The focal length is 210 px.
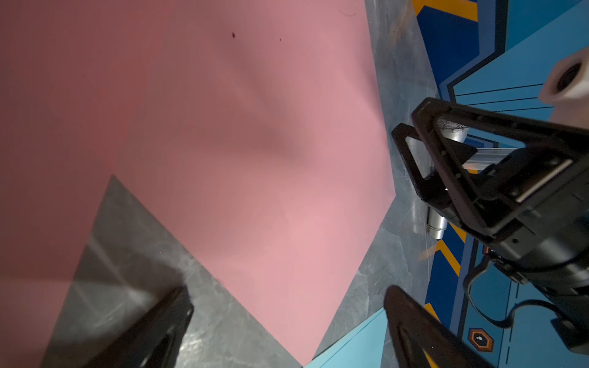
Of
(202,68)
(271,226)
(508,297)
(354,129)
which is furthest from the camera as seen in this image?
(508,297)

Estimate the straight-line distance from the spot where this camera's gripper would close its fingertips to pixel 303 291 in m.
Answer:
0.074

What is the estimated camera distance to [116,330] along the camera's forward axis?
8.1cm

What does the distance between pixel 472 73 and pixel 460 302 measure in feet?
1.676

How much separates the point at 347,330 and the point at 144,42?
27.6 centimetres

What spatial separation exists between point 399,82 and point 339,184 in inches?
6.13

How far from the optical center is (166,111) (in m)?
0.084

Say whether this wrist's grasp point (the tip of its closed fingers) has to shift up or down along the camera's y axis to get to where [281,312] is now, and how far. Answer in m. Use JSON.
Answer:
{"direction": "down", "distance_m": 0.038}

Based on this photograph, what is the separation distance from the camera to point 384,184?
0.247 m

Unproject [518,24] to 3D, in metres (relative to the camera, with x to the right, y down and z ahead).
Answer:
(0.281, -0.178, 0.251)

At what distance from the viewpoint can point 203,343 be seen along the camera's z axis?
0.355 feet

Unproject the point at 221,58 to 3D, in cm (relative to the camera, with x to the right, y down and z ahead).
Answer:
(-3.1, -5.4, 9.7)

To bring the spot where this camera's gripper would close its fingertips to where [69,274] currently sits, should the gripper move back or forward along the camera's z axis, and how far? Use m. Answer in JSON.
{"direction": "back", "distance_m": 0.025}

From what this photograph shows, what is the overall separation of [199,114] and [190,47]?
1.01 inches

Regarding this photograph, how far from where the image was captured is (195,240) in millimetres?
99

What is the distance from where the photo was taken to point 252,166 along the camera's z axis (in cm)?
11.5

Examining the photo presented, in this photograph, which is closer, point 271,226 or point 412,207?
point 271,226

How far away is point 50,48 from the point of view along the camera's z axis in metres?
0.062

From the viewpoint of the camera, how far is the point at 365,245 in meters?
0.230

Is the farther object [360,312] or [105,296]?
[360,312]

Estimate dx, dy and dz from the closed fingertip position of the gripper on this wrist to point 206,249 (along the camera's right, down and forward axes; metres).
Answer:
(-0.041, -0.018, 0.007)

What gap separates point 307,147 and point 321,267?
97 mm

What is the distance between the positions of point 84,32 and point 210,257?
9.4 centimetres

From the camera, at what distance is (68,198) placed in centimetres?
6.8

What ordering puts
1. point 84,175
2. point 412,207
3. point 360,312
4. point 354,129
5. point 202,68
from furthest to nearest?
point 412,207
point 360,312
point 354,129
point 202,68
point 84,175

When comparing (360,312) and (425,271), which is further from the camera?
(425,271)

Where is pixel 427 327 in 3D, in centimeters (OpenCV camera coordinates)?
(4.9, 4.8, 7.2)
